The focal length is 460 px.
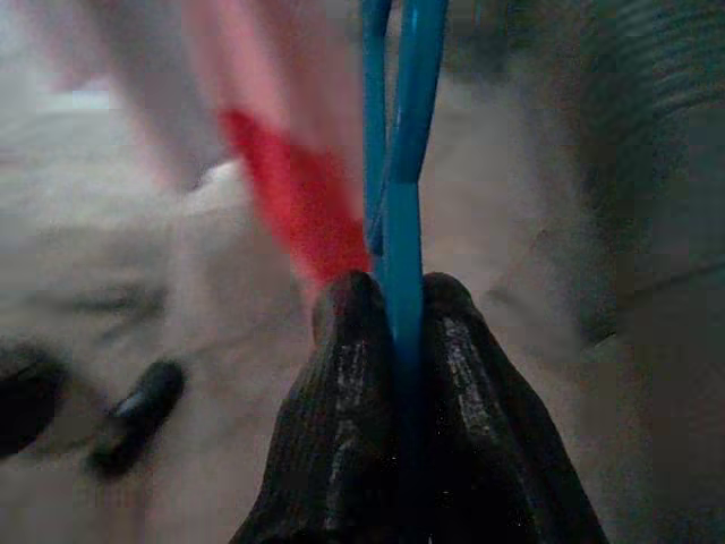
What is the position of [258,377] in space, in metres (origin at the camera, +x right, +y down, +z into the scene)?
(-0.155, 0.163, 0.679)

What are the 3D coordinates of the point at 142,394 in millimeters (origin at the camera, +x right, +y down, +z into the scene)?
(-310, 177, 637)

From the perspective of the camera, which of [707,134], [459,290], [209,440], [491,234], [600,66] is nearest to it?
[459,290]

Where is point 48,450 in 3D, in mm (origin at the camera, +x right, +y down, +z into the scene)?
(-290, 167, 419)

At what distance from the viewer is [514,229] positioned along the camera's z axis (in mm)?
803

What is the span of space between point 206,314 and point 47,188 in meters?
0.43

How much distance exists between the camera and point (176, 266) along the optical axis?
2.511 feet

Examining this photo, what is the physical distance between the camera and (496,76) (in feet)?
2.92

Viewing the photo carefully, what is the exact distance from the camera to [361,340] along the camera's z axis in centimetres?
6.8

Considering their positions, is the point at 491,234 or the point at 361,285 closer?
the point at 361,285

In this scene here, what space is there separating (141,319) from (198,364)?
0.13 metres

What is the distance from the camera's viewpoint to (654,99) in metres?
0.38

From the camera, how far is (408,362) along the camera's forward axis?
0.07 metres

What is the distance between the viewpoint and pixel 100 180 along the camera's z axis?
0.85 meters

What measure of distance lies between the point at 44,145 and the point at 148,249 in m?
0.34

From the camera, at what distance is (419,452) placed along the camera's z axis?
0.226ft

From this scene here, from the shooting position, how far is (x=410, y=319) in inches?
2.93

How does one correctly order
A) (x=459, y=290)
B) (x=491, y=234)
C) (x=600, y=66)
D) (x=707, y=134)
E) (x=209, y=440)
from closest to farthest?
(x=459, y=290)
(x=707, y=134)
(x=600, y=66)
(x=209, y=440)
(x=491, y=234)

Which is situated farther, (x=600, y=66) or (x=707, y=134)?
(x=600, y=66)

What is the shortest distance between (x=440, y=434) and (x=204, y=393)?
674 millimetres

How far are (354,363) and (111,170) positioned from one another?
94.1cm

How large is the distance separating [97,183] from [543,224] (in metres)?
0.82

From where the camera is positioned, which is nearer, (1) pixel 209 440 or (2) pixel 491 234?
(1) pixel 209 440
